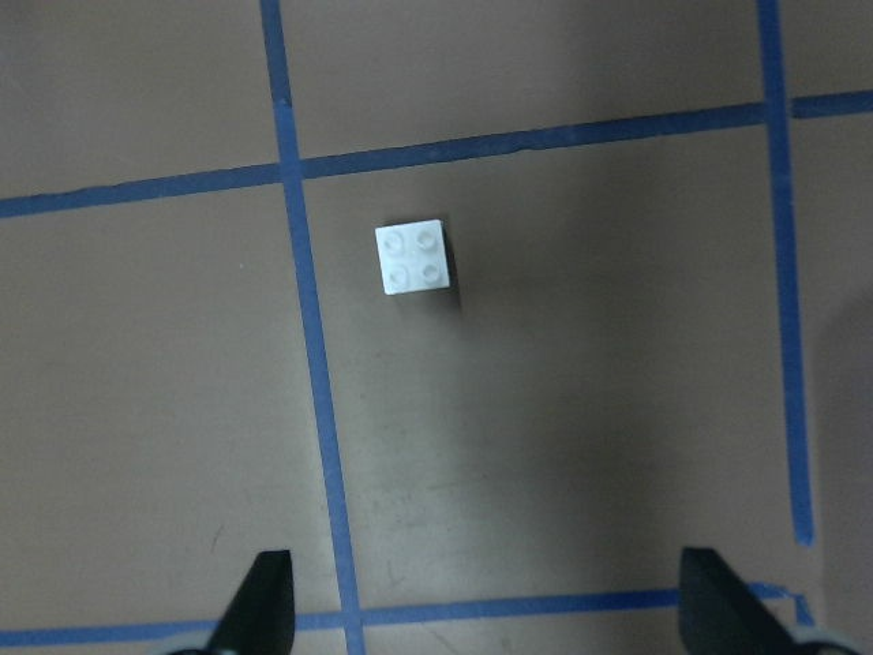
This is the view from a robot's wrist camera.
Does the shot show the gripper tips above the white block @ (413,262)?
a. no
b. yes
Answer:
a.
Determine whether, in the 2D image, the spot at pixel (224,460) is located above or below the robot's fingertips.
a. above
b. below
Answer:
a.
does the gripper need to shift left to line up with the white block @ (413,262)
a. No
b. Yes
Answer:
b.
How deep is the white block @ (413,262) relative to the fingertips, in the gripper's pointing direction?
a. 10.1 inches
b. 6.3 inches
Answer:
b.
